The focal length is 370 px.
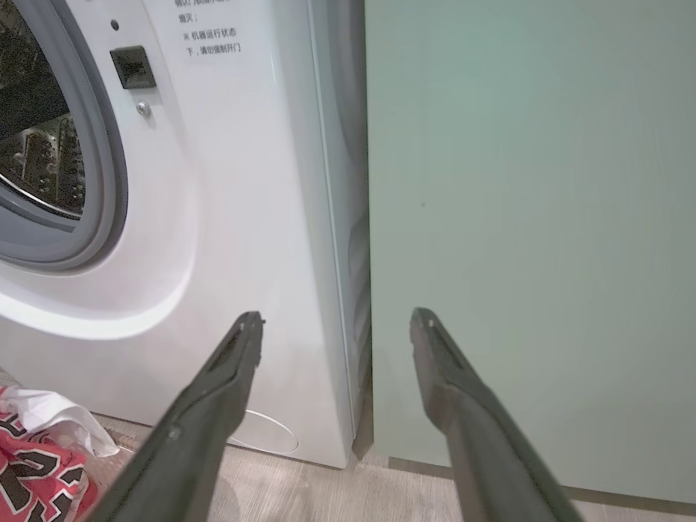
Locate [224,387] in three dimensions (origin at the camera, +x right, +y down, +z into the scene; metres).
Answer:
(-0.026, 0.027, 0.077)

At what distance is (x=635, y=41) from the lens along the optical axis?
14.9 cm

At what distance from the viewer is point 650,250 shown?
0.673ft

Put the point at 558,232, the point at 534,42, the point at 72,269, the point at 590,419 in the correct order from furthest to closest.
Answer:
the point at 72,269 → the point at 590,419 → the point at 558,232 → the point at 534,42

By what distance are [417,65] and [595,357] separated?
233 millimetres

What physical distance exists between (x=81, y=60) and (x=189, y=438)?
253 mm

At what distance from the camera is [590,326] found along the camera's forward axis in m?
0.246

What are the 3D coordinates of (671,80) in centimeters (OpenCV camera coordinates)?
(13.7, -7.7, 15.5)

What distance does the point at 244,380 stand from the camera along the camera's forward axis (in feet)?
0.272

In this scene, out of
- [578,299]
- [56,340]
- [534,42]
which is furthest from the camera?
[56,340]

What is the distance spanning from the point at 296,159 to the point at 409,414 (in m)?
0.268

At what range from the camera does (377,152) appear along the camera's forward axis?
0.198 m

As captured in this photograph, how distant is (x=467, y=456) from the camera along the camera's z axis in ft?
0.226

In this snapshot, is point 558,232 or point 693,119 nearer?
point 693,119

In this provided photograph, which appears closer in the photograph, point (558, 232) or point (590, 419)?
point (558, 232)

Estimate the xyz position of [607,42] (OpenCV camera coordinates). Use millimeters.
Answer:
(107, -90, 151)

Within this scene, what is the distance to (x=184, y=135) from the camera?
0.209m

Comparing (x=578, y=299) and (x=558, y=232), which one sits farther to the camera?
(x=578, y=299)

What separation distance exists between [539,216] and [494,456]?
6.72 inches

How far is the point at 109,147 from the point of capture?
0.246 metres

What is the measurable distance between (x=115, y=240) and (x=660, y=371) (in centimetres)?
43.9

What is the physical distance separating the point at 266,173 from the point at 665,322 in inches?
10.41

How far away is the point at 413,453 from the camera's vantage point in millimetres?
403
